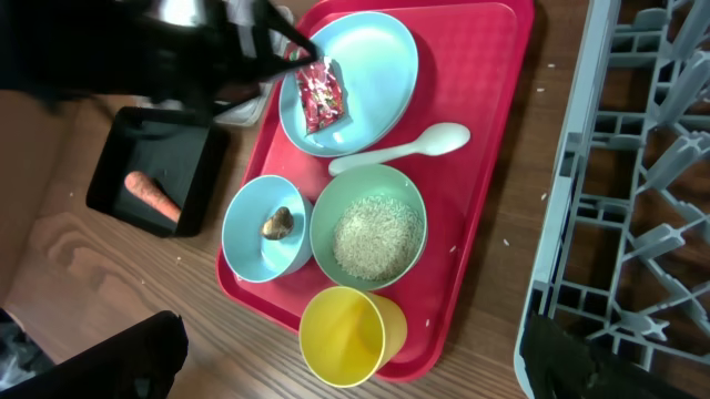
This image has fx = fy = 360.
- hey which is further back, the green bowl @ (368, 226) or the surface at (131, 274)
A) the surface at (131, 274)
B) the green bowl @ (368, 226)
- A
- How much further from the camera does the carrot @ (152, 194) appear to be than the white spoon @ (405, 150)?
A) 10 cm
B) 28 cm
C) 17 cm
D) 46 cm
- C
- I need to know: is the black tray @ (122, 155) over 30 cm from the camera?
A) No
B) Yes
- B
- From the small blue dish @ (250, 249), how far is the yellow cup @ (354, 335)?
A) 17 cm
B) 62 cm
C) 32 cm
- A
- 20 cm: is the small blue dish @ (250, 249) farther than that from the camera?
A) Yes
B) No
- A
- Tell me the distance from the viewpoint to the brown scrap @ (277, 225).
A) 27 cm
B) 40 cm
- B
